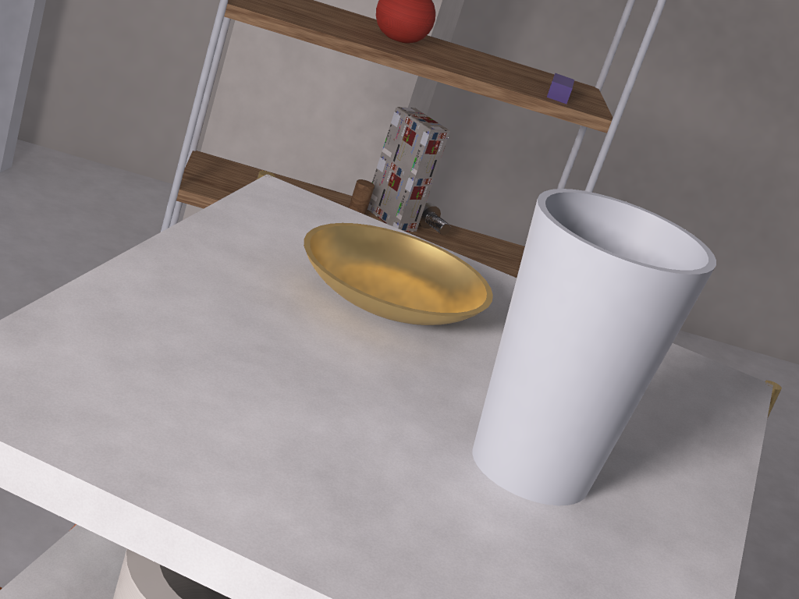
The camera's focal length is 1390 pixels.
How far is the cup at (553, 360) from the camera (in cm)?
52.9
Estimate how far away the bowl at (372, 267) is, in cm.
63.4
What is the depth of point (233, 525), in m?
0.450
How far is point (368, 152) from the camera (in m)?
3.186
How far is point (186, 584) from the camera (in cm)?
66.0
